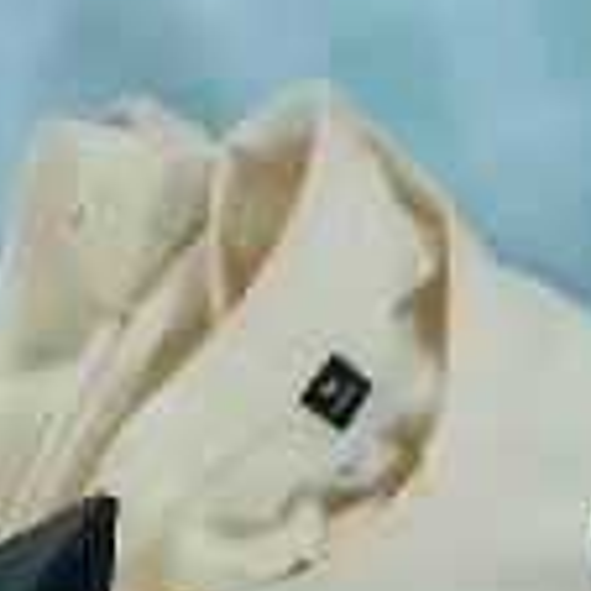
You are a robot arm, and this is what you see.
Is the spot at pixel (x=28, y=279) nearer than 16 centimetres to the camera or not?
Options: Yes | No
No
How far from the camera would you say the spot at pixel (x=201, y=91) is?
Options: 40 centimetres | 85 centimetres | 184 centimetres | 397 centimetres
40 centimetres
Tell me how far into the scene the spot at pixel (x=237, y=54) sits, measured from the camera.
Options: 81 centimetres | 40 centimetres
40 centimetres
